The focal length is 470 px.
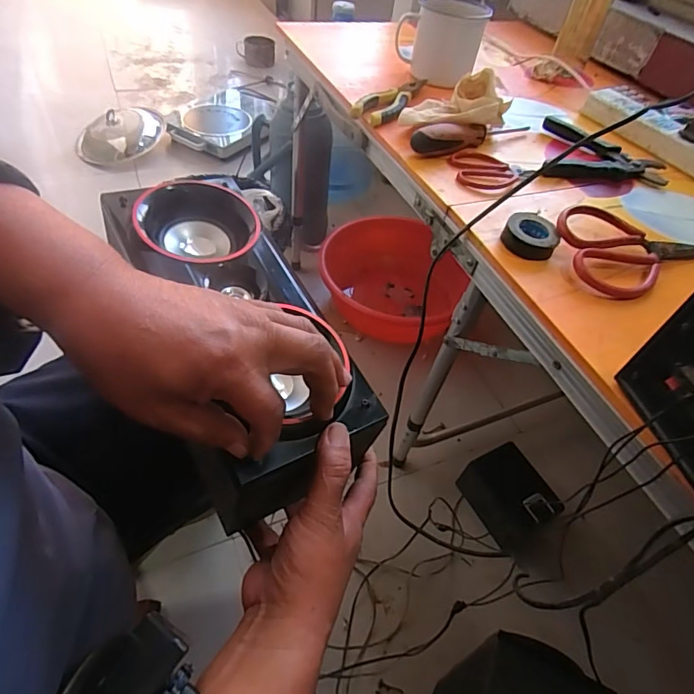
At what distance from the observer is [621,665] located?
69.8 centimetres

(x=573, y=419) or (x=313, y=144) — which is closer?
(x=573, y=419)

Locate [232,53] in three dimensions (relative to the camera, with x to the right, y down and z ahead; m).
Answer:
(-0.506, -1.298, 2.080)

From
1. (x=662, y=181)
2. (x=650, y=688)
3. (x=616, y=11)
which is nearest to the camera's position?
(x=662, y=181)

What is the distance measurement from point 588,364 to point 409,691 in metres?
0.56

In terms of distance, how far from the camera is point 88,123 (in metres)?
1.53

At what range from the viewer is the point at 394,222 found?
117.8cm

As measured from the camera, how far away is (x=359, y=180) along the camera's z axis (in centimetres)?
142.0

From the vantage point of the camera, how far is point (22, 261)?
0.741 ft

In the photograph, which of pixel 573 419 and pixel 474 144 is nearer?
pixel 474 144

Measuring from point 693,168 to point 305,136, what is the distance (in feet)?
2.62

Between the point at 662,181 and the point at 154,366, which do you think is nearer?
the point at 154,366

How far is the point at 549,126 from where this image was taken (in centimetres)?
63.9

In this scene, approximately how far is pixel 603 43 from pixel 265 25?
69.89 inches

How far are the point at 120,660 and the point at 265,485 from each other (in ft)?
0.38

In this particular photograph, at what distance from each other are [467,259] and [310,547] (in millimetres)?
335

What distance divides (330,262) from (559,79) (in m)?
0.62

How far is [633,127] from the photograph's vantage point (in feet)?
2.08

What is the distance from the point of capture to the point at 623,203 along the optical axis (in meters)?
0.55

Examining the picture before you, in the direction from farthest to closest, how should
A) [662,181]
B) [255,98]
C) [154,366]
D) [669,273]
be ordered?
1. [255,98]
2. [662,181]
3. [669,273]
4. [154,366]

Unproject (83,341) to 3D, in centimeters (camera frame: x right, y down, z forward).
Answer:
(-13.1, -0.3, 23.4)

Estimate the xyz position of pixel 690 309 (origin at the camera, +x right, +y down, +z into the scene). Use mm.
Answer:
(219, -24, 301)

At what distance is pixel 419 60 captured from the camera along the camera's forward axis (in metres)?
0.74
